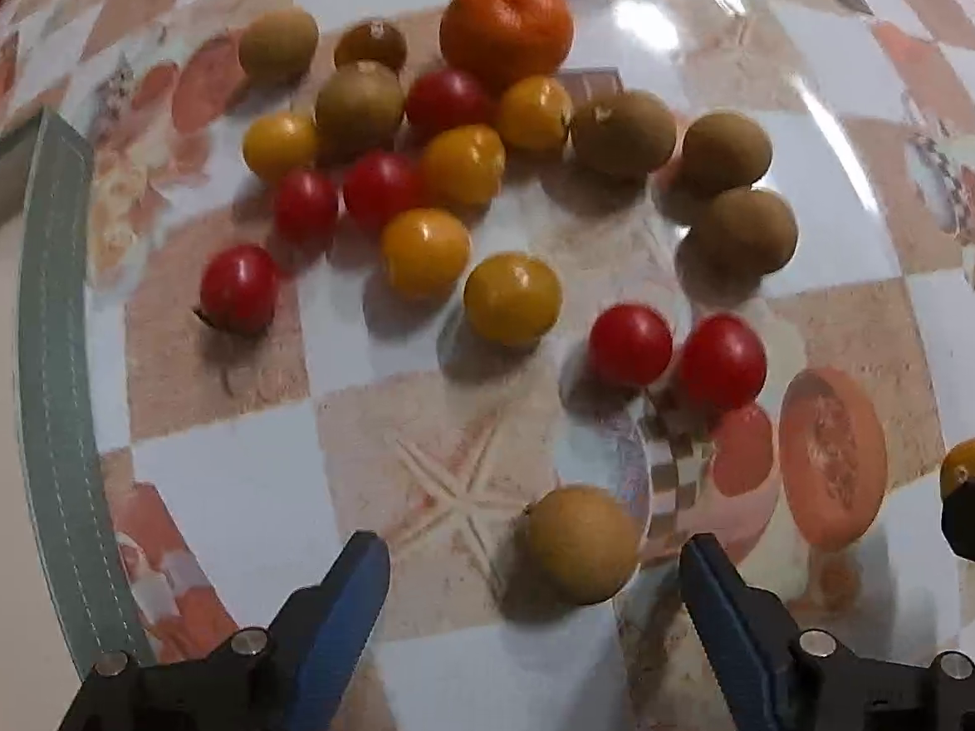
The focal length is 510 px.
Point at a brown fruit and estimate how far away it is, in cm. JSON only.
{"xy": [581, 537], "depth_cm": 10.3}
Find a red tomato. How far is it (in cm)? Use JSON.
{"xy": [628, 339], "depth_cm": 11.3}
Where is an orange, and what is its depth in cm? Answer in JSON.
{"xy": [508, 24], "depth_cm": 10.8}
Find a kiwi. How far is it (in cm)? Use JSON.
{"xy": [623, 136], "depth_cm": 11.4}
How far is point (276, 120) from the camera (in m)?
0.111
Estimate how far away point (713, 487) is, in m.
0.127
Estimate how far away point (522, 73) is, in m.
0.120
